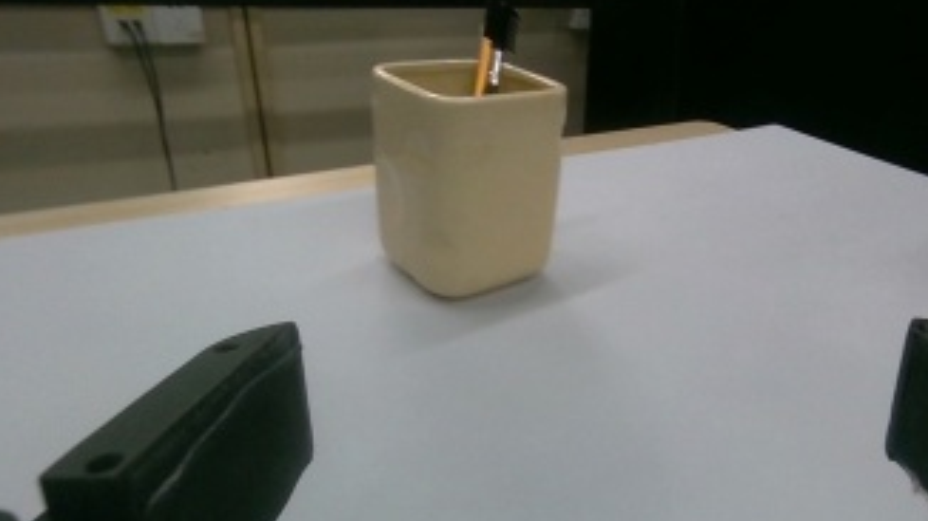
the cup breadth (inches)	3.8
